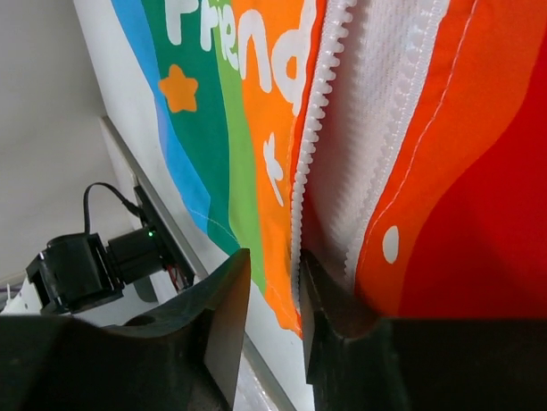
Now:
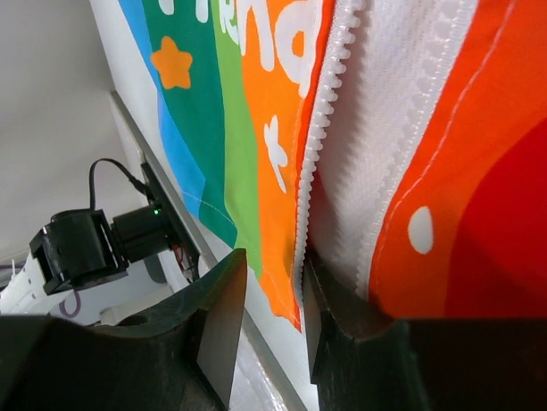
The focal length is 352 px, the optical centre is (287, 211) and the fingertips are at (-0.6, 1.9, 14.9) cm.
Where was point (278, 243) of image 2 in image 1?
[279, 257]
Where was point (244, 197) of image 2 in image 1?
[246, 212]
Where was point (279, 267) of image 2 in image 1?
[281, 280]
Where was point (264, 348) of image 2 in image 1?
[260, 363]
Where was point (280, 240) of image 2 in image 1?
[280, 254]
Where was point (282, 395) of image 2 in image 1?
[278, 407]
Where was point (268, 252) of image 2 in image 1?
[270, 266]
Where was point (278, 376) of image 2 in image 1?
[274, 389]
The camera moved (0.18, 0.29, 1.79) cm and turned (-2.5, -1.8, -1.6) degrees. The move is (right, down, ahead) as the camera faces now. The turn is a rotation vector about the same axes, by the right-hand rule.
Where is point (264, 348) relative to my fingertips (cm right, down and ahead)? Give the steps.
Match in image 1: (260, 363)
Lens distortion: small
Corrected for the turn = (260, 363) rotated by (2.5, 1.8, 1.6) degrees = (268, 344)
Parallax in x = 268 − 264 = 4 px, too small to triangulate
Estimated depth ≈ 29.4 cm
Right of the camera = (x − centre x) × depth / focal length = (264 − 287) × 29.4 / 352 = -1.9 cm
Down from the camera = (y − centre y) × depth / focal length = (348 − 211) × 29.4 / 352 = 11.4 cm
From the fingertips = (right, down, depth) − fingertips = (-1.9, 11.4, 29.4) − (-0.6, 1.9, 14.9) = (-1.3, 9.5, 14.5) cm
Would closing now pinch that exact spot? no
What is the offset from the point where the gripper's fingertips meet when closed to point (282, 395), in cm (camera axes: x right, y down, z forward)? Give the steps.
Match in image 1: (278, 407)
Lens distortion: small
Corrected for the turn = (278, 407) rotated by (2.5, 1.8, 1.6) degrees = (284, 387)
Parallax in y = 387 − 395 = -8 px, too small to triangulate
Estimated depth ≈ 27.3 cm
Right of the camera = (x − centre x) × depth / focal length = (282 − 287) × 27.3 / 352 = -0.4 cm
Down from the camera = (y − centre y) × depth / focal length = (395 − 211) × 27.3 / 352 = 14.3 cm
From the fingertips = (right, down, depth) − fingertips = (-0.4, 14.3, 27.3) − (-0.6, 1.9, 14.9) = (0.2, 12.4, 12.4) cm
Would closing now pinch that exact spot? no
